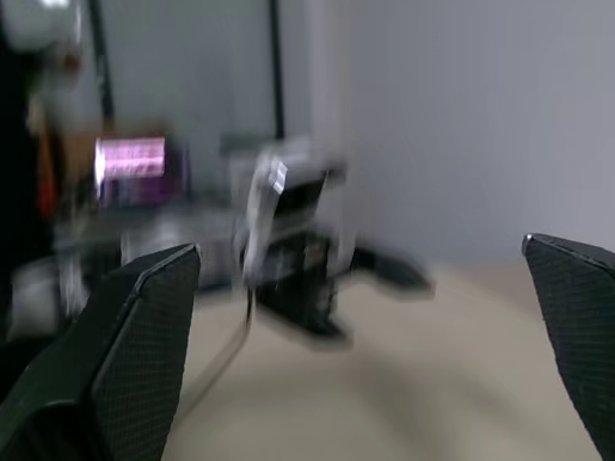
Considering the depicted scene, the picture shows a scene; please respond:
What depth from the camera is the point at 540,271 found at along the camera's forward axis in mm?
94

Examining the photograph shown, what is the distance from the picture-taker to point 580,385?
81 millimetres

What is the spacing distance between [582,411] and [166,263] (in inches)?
3.06

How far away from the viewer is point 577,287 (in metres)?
0.080

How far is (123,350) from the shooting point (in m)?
0.065

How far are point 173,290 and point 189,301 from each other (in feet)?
0.035

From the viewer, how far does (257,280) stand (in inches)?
12.40

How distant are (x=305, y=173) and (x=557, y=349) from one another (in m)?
0.222

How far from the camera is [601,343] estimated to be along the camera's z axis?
7.3cm

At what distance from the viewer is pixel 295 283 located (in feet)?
1.071

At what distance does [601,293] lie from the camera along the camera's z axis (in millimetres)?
72

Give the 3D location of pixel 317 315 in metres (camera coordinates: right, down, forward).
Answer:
(0.007, 0.059, 0.329)

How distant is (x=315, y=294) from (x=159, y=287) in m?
0.256

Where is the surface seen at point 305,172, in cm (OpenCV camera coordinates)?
(-0.1, -3.6, 29.7)

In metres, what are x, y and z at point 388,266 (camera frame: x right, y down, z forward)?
(0.063, 0.028, 0.362)

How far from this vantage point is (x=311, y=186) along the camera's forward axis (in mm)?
307

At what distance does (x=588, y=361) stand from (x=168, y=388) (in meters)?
0.070
